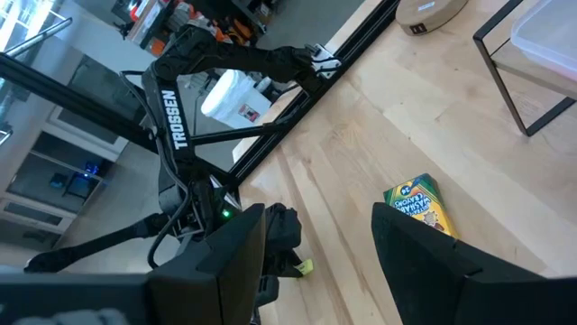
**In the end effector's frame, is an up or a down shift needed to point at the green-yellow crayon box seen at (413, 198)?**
down

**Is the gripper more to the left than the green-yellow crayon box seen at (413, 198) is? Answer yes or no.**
yes

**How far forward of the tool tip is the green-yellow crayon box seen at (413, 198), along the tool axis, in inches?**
approx. 10.5 in

